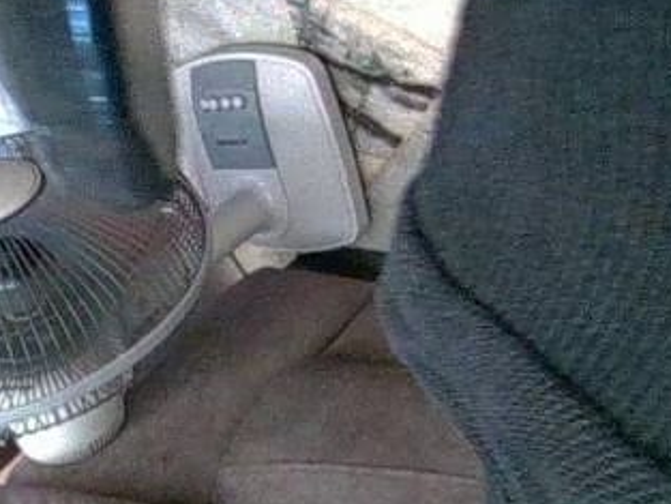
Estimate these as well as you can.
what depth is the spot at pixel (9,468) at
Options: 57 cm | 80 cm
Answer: 80 cm
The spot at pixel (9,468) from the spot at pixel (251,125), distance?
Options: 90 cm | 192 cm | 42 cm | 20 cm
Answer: 42 cm
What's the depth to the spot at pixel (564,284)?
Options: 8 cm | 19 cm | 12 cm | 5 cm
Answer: 8 cm
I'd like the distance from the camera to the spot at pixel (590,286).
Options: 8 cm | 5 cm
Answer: 8 cm
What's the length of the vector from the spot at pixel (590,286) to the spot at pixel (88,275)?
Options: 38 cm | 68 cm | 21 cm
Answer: 68 cm
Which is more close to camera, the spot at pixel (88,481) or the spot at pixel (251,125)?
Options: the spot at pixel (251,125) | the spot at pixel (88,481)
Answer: the spot at pixel (88,481)
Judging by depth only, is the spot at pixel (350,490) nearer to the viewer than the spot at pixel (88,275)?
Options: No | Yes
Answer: Yes
